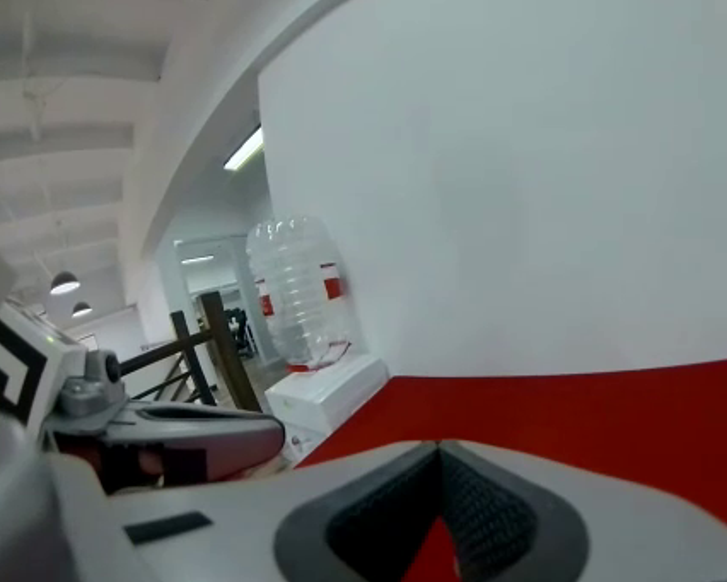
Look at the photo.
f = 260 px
depth diff the spot at (200, 275) - the spot at (253, 135):
172.7 centimetres
the spot at (316, 497) depth:
5.9 centimetres
the spot at (342, 355) distance from lens:
88.7 centimetres
the spot at (395, 294) observed depth:
79.1 centimetres
